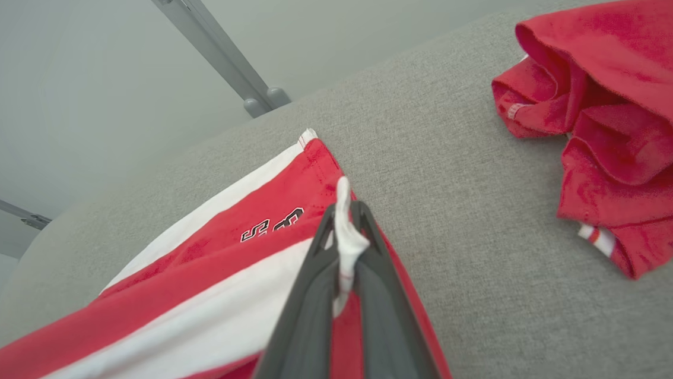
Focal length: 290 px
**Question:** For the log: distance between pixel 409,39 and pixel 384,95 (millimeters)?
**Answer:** 361 mm.

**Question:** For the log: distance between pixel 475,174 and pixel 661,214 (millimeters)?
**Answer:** 89 mm.

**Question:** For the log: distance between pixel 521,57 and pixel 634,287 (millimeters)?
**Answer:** 182 mm.

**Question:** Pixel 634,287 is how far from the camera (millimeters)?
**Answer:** 133 mm.

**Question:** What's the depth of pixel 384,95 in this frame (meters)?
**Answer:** 0.280 m.

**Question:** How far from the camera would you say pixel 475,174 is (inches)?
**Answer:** 7.6 in.

